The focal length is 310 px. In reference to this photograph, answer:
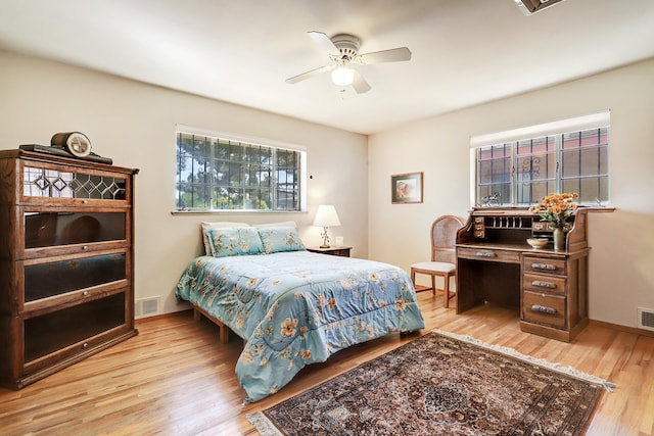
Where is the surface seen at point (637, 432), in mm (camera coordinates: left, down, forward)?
(-1560, 1080, 1577)

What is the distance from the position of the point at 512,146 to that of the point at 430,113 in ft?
3.69

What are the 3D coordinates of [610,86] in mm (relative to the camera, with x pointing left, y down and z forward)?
(-2728, -1268, 3016)

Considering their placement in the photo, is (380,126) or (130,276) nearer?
(130,276)

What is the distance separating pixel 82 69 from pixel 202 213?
1.74 meters

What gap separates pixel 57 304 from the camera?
2256 mm

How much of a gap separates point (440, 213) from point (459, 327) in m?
1.76

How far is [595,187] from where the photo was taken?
3.19 m

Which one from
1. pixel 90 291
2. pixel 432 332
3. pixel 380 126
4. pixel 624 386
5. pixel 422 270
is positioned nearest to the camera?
pixel 624 386

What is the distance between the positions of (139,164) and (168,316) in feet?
5.37

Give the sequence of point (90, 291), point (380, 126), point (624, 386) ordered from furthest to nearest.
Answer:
point (380, 126)
point (90, 291)
point (624, 386)

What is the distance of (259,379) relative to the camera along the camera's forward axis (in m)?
1.90

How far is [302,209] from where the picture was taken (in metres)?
4.60

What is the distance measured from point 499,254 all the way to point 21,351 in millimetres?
3940

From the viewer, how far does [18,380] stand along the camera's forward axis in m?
1.98

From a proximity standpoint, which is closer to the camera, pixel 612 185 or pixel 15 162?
pixel 15 162

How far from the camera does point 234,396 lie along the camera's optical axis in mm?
1904

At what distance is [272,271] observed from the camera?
101 inches

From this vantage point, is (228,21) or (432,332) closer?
(228,21)

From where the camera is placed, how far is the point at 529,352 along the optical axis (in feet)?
8.18

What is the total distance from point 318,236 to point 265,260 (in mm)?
1738

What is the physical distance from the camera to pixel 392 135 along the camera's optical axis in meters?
5.04

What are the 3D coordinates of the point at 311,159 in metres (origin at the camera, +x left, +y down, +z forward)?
(0.24, -0.87, 4.69)
